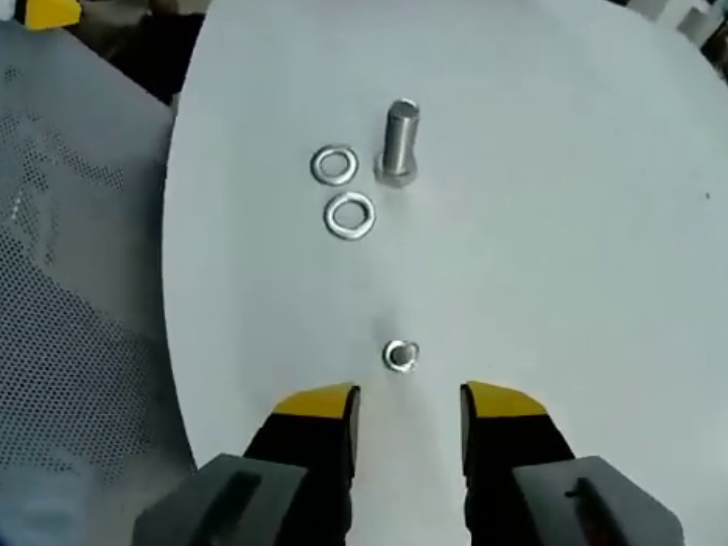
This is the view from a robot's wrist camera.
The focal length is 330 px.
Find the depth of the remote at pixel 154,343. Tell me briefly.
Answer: No remote in view, so I can't say.
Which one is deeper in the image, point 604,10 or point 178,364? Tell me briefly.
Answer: Of point 178,364 and point 604,10, the one farther from the camera is point 604,10.
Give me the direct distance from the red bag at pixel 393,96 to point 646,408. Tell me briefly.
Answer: This image doesn't seem to have a red bag in it.
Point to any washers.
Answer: 335,162
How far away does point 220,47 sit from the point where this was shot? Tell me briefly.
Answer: From the viewpoint of this photo, point 220,47 is 30.4cm away.
